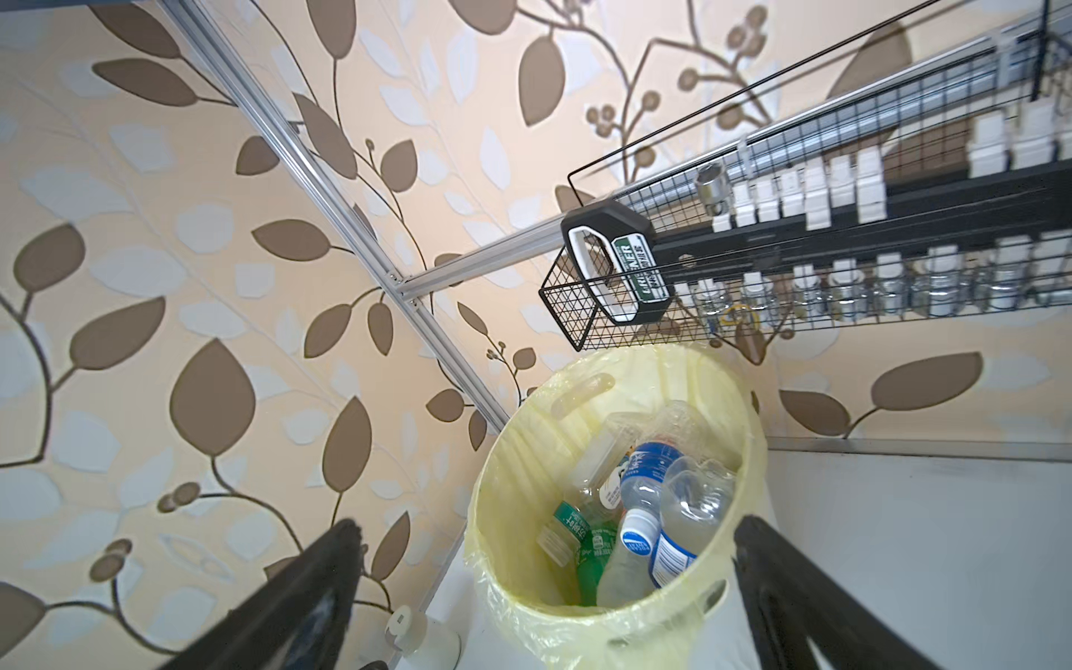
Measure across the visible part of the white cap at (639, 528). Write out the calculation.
Physical size ≈ 3.8 cm
Edge pixels: (632, 551), (646, 510)
Apparent size = √((646 - 632)² + (551 - 510)²) = 43 px
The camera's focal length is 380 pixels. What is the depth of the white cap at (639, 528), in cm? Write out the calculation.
Depth = focal length × physical size / apparent size = 380 × 3.8 / 43 = 33.6 cm
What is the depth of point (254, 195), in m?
0.611
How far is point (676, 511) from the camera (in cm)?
30.9
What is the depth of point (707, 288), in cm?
30.4
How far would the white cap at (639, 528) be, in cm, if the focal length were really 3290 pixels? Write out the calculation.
Depth = focal length × physical size / apparent size = 3290 × 3.8 / 43 = 290.7 cm
